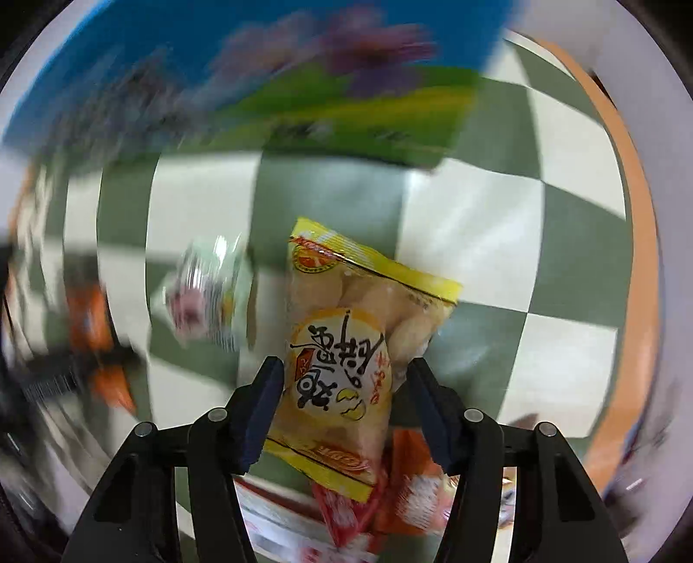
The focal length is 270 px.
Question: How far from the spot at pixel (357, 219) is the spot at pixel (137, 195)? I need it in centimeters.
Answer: Approximately 14.8 cm.

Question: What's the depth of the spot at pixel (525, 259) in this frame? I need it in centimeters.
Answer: Approximately 10.8 cm.

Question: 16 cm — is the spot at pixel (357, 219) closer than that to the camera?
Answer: Yes.

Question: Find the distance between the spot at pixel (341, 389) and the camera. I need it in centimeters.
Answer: Approximately 10.0 cm.

